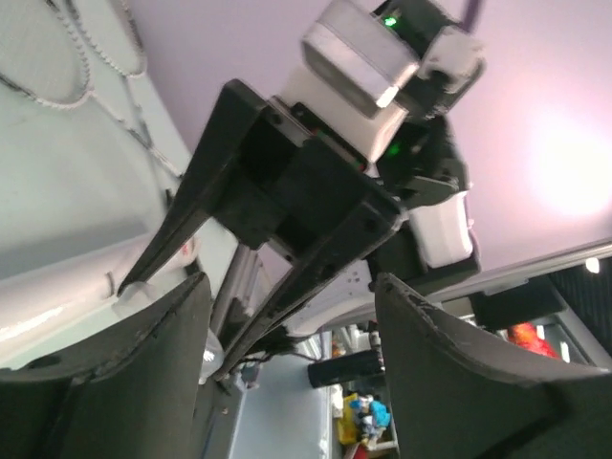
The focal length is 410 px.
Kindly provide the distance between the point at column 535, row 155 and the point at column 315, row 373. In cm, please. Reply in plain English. Straight-line distance, the point at column 535, row 155 to the point at column 315, row 373: 75.1 centimetres.
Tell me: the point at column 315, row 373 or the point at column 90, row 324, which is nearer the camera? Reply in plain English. Weighing the point at column 315, row 373 against the point at column 90, row 324 for camera distance, the nearer is the point at column 90, row 324.
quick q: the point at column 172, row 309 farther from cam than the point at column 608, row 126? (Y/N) N
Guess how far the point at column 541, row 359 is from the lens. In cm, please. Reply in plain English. The picture puts the point at column 541, row 359 at a depth of 7.2 centimetres.
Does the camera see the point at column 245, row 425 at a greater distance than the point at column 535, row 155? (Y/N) N
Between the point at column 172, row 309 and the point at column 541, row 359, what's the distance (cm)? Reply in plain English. Going straight from the point at column 172, row 309 to the point at column 541, row 359 covers 8.2 centimetres.
